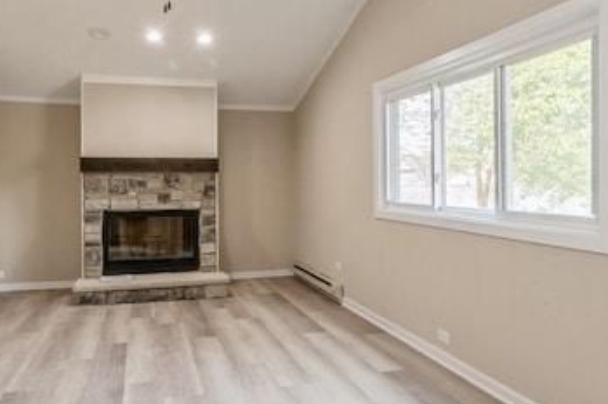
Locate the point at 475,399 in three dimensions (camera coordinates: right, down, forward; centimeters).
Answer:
(96, 114, 277)

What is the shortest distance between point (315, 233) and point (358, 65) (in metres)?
2.08

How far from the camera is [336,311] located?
14.9 feet

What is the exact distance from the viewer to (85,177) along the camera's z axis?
16.3 feet

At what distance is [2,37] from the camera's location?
4.12 m

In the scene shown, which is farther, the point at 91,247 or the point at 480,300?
the point at 91,247

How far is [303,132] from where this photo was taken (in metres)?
5.99

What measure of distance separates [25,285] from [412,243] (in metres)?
4.56

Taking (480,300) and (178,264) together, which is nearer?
(480,300)

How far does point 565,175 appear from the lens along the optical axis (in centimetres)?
255

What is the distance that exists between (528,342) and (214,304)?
308cm

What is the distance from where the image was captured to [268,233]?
20.5ft

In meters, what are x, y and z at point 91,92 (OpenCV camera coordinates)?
(-2.47, -1.26, 4.98)

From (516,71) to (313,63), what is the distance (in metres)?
2.74

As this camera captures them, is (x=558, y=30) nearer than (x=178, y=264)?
Yes

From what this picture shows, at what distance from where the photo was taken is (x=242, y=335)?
3.77 m

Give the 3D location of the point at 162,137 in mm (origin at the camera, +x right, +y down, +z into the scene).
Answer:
(-1708, -765, 5242)

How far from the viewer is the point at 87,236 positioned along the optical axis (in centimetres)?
495

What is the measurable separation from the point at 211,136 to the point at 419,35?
2808 millimetres

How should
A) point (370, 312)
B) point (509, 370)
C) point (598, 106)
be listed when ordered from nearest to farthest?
point (598, 106)
point (509, 370)
point (370, 312)

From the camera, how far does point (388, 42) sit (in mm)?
3926

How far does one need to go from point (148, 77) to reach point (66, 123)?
124 cm

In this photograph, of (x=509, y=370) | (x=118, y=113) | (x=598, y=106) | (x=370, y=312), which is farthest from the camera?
(x=118, y=113)
